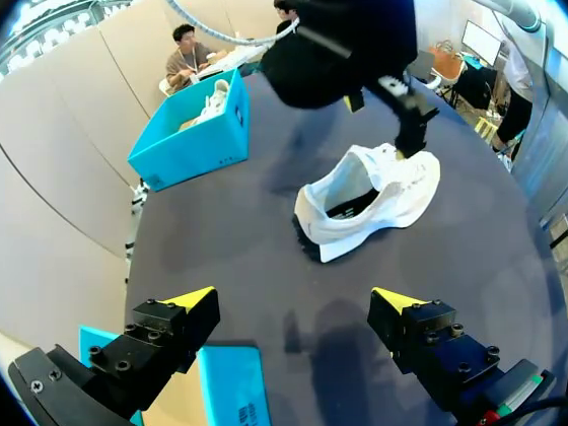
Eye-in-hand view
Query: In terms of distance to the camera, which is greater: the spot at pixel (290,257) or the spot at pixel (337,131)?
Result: spot at pixel (337,131)
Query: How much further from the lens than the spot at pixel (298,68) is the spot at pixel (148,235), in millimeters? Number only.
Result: 351
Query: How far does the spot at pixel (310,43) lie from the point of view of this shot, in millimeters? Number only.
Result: 110
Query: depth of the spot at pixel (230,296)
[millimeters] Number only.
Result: 333
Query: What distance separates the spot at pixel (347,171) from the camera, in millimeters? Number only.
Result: 308
